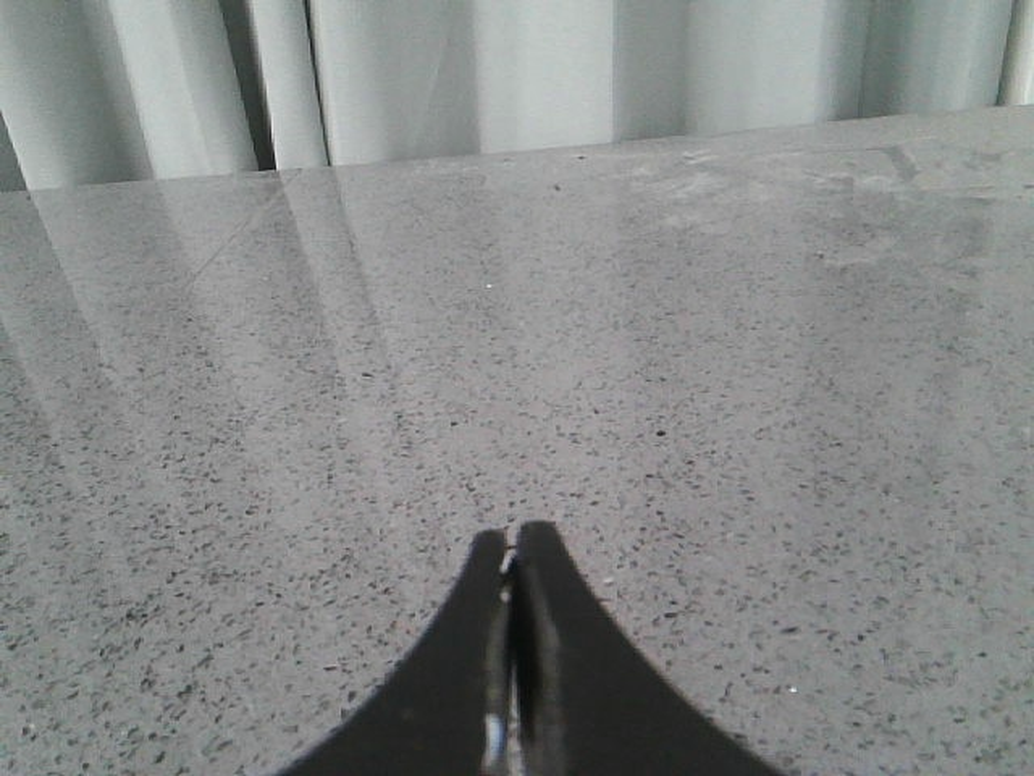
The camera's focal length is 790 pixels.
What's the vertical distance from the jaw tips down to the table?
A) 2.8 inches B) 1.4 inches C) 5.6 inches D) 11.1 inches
A
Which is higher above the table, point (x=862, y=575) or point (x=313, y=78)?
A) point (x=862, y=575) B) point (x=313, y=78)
B
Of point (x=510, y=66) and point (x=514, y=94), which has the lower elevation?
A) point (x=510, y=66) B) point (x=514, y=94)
B
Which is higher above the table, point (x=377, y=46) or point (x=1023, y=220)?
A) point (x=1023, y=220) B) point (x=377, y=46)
B
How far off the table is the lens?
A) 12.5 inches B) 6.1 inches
B
